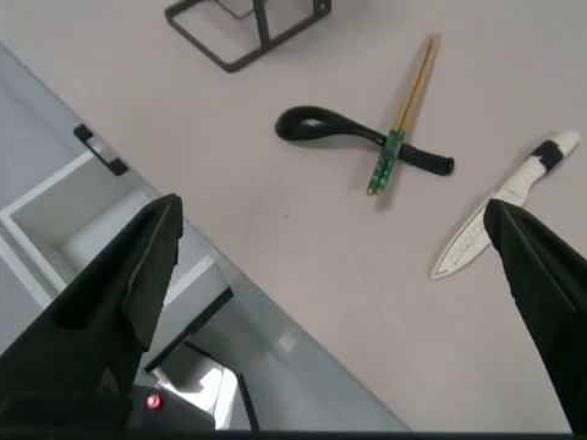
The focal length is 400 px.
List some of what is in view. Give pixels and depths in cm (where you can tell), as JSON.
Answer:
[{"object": "black spoon", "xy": [338, 127], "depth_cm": 36.0}, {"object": "black band", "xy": [548, 155]}]

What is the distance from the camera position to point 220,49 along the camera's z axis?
16.92 inches

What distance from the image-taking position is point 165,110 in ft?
1.304

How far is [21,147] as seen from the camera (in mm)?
1190

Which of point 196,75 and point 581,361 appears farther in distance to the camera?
point 196,75

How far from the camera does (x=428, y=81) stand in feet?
1.300

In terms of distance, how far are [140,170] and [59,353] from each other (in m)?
0.327

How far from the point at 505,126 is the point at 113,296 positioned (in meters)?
0.384

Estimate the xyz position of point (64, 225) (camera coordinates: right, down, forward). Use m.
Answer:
(-0.433, 0.010, 0.758)

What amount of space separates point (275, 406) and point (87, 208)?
619 mm

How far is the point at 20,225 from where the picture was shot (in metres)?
0.668

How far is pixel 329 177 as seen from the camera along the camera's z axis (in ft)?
1.165

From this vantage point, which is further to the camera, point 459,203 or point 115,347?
point 459,203

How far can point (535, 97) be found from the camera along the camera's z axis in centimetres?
37.3

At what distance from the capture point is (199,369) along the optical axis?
824 mm

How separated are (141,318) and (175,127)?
329 mm

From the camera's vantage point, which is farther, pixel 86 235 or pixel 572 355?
pixel 86 235

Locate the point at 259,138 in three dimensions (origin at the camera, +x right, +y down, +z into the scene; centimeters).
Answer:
(-3.2, -7.8, 37.8)
